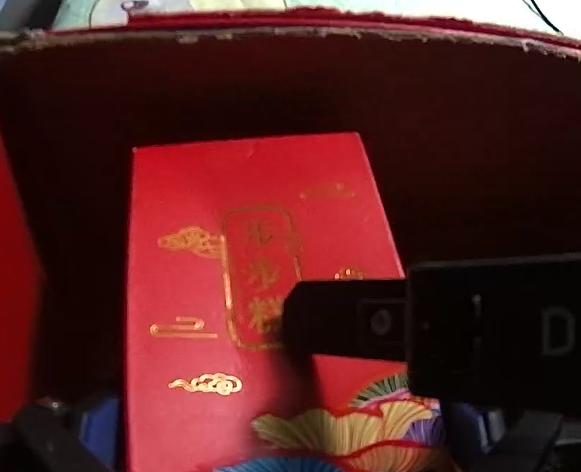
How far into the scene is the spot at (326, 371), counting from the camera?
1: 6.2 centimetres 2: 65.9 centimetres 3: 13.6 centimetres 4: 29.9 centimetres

3

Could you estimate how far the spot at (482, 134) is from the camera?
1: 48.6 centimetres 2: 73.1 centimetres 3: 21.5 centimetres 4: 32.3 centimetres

3

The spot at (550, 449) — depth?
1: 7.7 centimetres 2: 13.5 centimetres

1

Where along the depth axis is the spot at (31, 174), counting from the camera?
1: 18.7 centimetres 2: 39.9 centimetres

1

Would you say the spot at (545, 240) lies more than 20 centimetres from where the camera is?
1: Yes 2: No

1

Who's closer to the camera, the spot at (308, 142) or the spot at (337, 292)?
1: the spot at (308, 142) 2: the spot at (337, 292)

2

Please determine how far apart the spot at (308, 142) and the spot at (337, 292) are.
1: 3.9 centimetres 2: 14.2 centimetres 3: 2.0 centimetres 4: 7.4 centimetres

4

